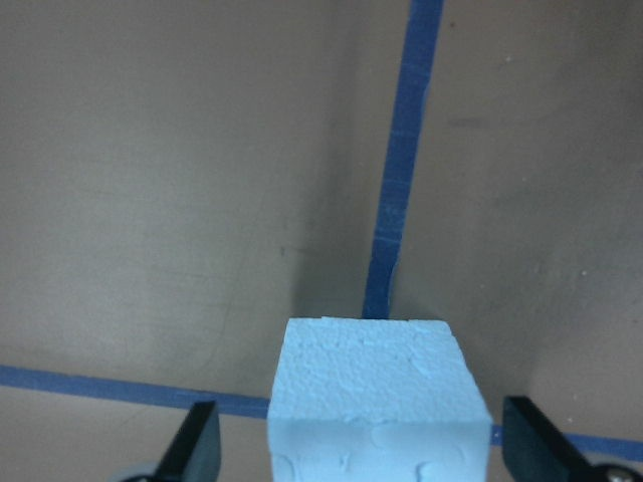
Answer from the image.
Which of point 145,360 and point 133,47 is at the front, depth-wise?

It looks like point 133,47 is nearer.

Distance between point 144,151 and point 12,154 please

The distance is about 4.6 centimetres.

Estimate how far from the lens point 144,151 is.

Approximately 15.5 centimetres.

